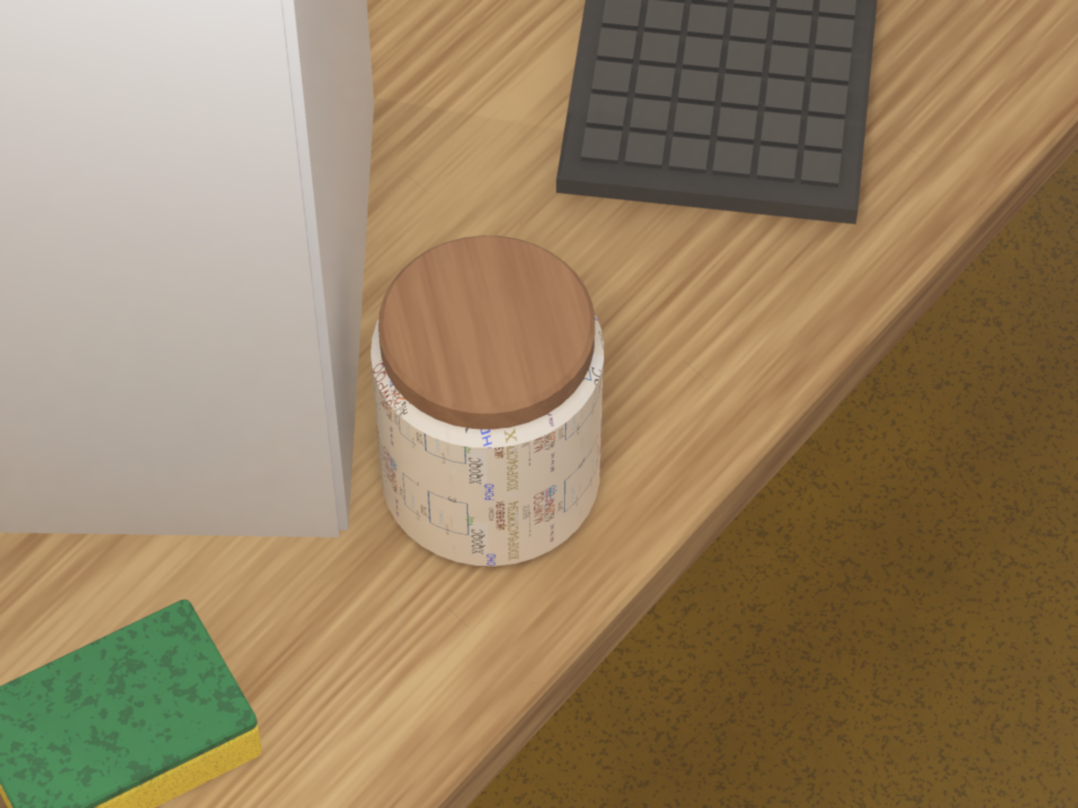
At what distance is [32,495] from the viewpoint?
3.870ft

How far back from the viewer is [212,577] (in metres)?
1.193

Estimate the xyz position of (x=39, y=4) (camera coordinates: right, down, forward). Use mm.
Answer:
(-156, -125, 933)

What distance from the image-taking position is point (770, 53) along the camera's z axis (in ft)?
4.341

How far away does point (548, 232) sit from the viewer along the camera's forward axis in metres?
1.286

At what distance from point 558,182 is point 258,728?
0.958 feet

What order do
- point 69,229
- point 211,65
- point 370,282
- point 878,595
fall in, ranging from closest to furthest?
point 211,65
point 69,229
point 370,282
point 878,595

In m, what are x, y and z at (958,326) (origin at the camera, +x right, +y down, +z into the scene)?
(0.283, -0.052, 2.014)

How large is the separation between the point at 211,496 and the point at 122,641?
71mm

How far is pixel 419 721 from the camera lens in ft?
3.797

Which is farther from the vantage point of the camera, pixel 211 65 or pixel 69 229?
pixel 69 229

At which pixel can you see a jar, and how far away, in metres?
(488,399), 1.103 metres

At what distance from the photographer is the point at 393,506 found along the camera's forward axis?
1.195 m

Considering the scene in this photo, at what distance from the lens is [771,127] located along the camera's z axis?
51.04 inches

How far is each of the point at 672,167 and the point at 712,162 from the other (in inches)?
0.72

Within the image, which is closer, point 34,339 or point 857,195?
point 34,339

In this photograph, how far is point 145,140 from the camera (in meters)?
0.990

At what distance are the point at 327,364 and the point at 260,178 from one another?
11.7 centimetres
